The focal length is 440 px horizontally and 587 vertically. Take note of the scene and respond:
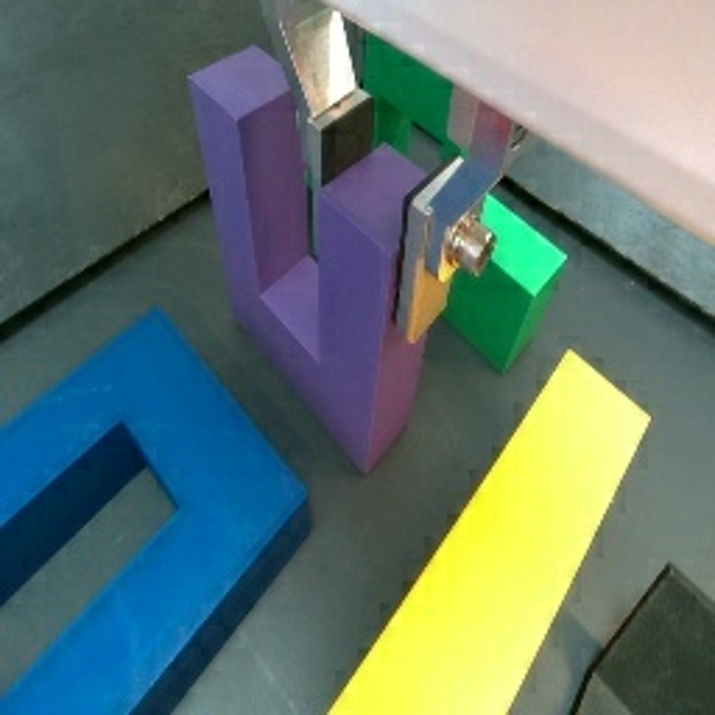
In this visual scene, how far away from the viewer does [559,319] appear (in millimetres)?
248

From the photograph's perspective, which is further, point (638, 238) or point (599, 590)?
point (638, 238)

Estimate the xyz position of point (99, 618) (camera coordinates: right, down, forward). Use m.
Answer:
(-0.080, 0.062, 0.139)

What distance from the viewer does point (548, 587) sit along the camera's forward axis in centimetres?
14.2

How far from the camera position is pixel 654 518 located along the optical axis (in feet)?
0.640

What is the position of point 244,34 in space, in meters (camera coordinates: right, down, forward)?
(-0.069, -0.162, 0.287)

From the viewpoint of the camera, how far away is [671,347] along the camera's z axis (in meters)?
0.242

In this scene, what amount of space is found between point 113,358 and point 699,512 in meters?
0.266

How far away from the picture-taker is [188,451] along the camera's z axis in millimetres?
167

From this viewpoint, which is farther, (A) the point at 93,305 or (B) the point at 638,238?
(B) the point at 638,238

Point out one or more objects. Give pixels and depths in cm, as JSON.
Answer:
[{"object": "blue square block", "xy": [127, 504], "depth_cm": 18.7}]

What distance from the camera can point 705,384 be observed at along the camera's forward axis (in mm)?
231

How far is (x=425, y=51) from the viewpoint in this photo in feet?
0.250

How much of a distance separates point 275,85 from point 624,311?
0.216 metres

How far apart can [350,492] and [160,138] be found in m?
0.195

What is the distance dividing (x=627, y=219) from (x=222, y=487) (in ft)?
0.855

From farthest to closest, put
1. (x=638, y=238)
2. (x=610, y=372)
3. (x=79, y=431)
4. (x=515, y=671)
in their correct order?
1. (x=638, y=238)
2. (x=610, y=372)
3. (x=79, y=431)
4. (x=515, y=671)

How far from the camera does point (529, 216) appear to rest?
0.288m
